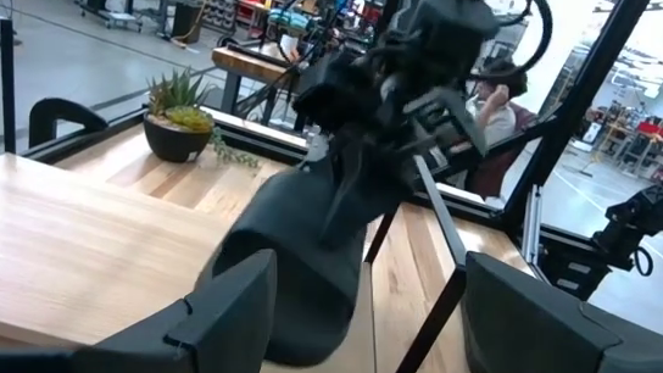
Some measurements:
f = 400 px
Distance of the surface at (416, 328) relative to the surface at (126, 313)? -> 29.4 centimetres
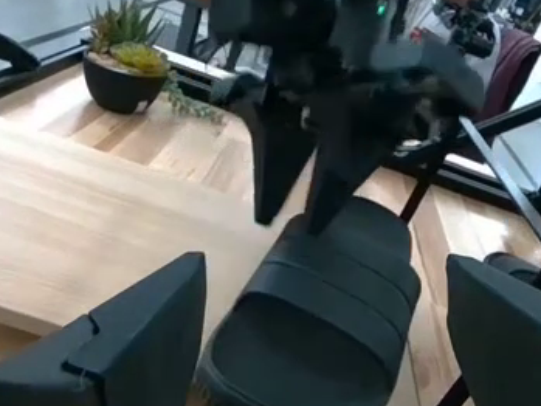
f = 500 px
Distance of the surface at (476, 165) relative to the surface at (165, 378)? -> 83.4 centimetres
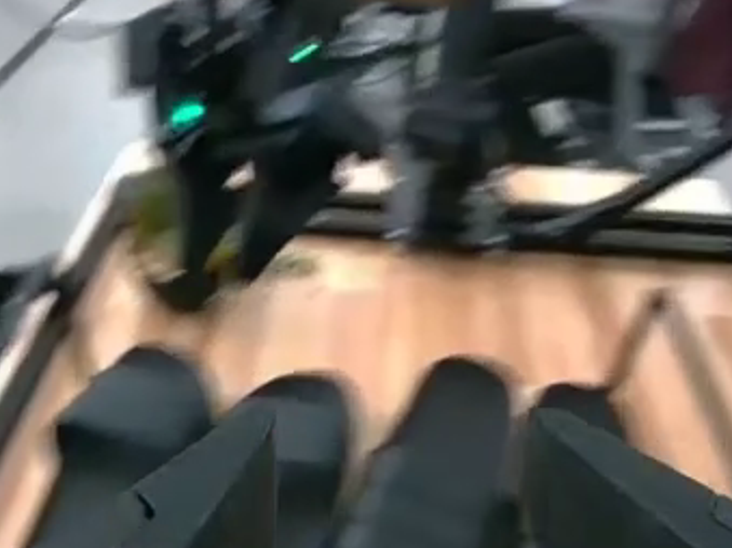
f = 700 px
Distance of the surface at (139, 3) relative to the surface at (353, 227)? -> 376.9 centimetres
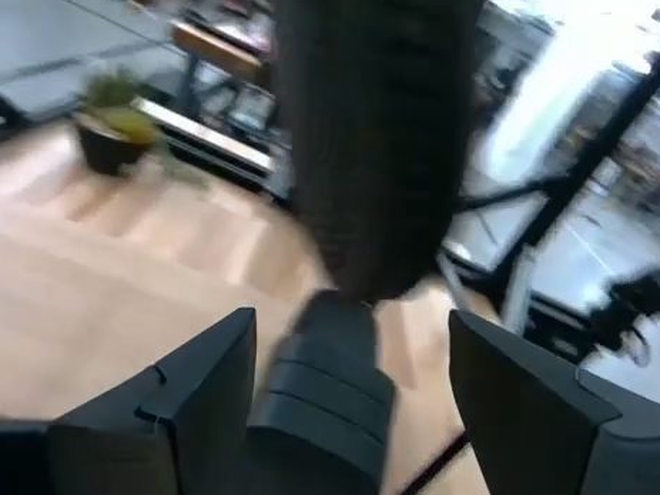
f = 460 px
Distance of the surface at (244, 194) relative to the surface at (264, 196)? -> 3.7 centimetres
